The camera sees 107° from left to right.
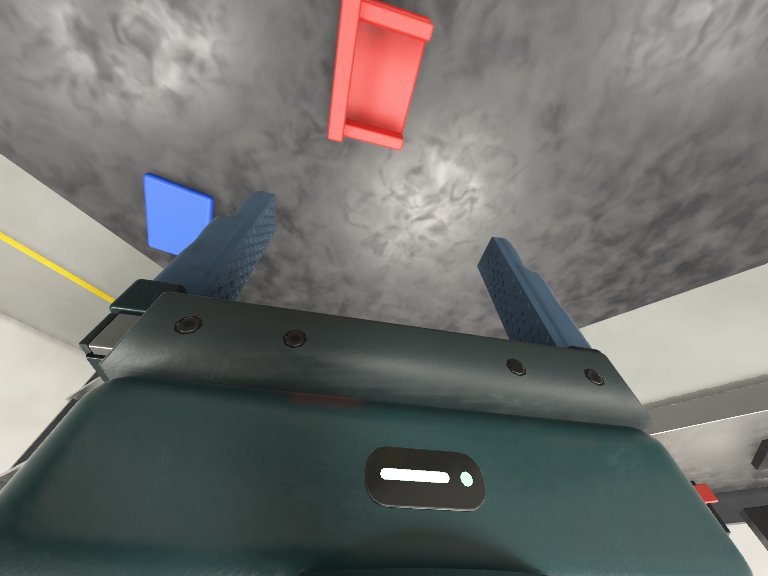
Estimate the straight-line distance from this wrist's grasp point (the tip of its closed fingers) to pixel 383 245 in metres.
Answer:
0.334

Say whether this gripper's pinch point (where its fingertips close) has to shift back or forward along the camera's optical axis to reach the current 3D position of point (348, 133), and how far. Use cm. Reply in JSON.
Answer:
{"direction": "forward", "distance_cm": 18.5}

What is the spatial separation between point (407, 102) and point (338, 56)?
9.5 centimetres

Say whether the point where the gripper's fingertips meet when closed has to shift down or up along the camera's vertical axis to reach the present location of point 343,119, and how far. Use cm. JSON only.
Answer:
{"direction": "up", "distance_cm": 16.0}

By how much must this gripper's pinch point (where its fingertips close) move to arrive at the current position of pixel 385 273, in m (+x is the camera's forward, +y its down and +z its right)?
(0.370, 0.003, 0.002)

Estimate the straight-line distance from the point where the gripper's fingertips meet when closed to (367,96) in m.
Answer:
0.276

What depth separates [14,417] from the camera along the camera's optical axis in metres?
1.629

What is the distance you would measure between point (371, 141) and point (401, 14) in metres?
0.114

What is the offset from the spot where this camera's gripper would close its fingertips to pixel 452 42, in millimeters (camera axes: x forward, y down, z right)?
(165, -242, 75)

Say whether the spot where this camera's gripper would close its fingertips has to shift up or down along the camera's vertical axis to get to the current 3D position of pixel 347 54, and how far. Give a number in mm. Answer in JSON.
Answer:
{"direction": "up", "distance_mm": 203}

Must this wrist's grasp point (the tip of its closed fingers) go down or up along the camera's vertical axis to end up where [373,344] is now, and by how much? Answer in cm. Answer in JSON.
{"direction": "down", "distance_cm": 4.1}

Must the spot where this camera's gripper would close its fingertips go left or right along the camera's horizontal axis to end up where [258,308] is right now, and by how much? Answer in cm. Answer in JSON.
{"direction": "left", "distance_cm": 2.9}

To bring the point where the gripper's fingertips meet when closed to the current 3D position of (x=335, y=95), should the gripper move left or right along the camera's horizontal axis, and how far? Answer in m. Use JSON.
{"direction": "left", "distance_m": 0.053}

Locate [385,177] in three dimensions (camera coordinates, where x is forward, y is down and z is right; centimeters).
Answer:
(40.9, -15.8, 0.2)

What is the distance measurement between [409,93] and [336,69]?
0.301ft

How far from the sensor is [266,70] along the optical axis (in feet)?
1.083

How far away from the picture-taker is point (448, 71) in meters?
0.332

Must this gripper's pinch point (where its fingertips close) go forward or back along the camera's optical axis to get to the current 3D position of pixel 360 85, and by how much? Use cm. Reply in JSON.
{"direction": "forward", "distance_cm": 18.3}

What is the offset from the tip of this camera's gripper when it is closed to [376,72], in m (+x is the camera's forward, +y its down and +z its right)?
(0.175, -0.217, -0.009)

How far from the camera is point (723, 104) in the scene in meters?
0.354
